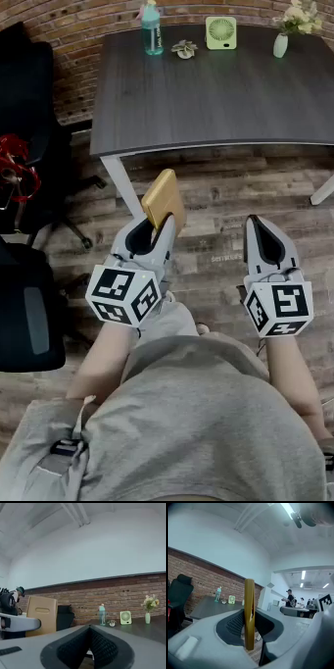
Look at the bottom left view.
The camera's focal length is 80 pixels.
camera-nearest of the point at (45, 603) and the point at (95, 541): the point at (45, 603)
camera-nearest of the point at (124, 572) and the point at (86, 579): the point at (124, 572)
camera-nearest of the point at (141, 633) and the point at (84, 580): the point at (141, 633)
